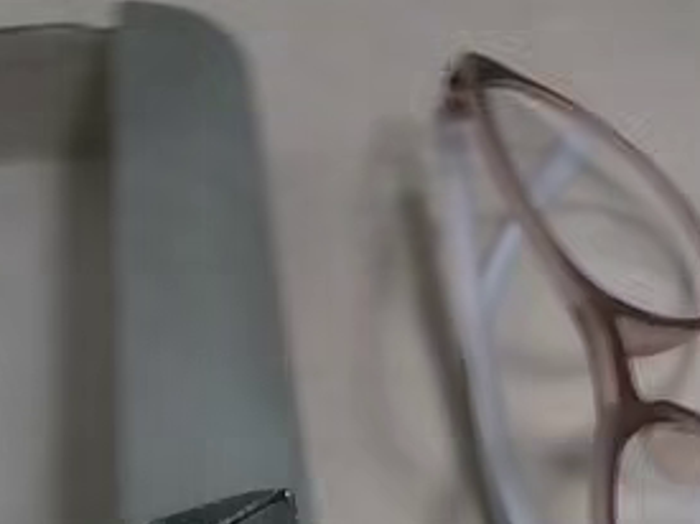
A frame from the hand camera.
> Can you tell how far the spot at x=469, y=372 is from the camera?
15.0 cm
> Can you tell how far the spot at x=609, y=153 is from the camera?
17.7 cm
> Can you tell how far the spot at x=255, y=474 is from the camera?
12.0 cm
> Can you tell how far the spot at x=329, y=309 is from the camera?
15.8 cm
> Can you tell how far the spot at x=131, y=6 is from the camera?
17.0 cm
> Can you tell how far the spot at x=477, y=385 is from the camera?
14.9 cm
